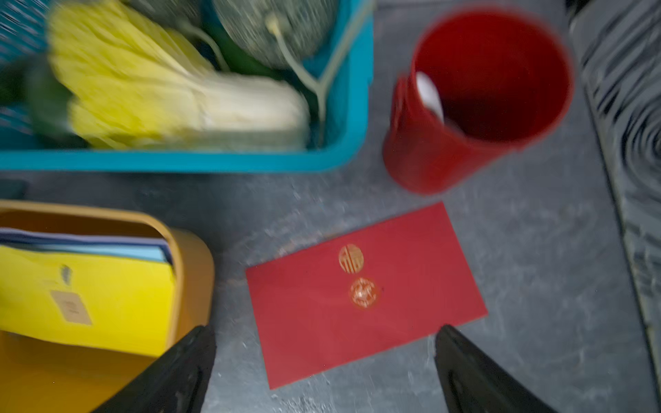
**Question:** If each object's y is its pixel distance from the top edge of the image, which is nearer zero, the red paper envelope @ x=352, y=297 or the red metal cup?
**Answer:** the red metal cup

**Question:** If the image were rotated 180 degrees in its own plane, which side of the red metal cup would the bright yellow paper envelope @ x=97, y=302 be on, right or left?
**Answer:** right

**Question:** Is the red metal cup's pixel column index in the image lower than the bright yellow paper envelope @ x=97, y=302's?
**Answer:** no

